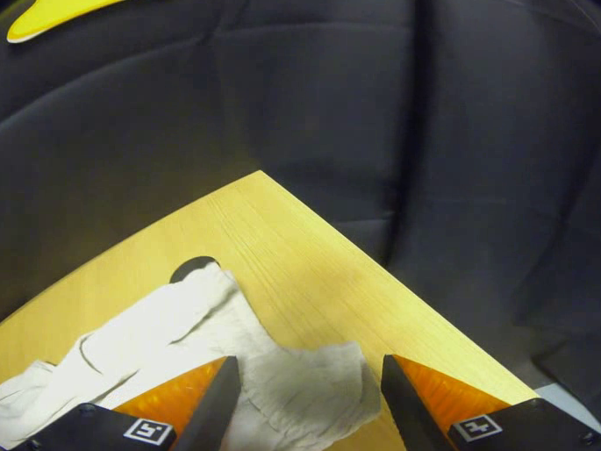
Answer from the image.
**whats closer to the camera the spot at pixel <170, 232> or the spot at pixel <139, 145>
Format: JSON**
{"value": "spot at pixel <139, 145>"}

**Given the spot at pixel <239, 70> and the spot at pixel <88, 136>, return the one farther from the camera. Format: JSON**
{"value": "spot at pixel <239, 70>"}

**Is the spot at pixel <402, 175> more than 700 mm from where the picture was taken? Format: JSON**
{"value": false}

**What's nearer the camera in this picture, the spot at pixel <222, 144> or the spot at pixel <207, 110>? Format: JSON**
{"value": "spot at pixel <207, 110>"}

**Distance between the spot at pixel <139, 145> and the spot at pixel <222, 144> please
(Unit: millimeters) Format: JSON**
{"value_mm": 103}

